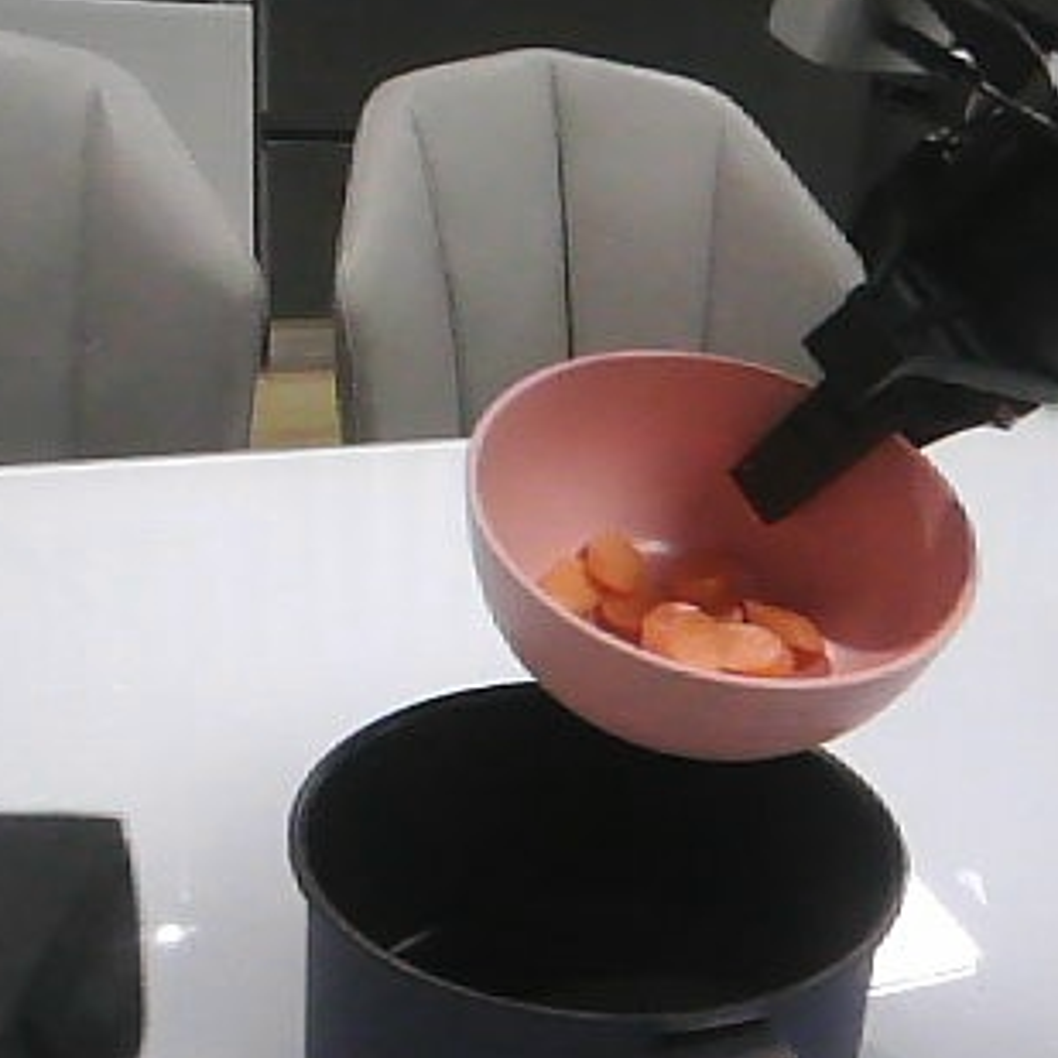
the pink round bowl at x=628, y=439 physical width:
4.9 in
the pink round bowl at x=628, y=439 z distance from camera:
18.7 in
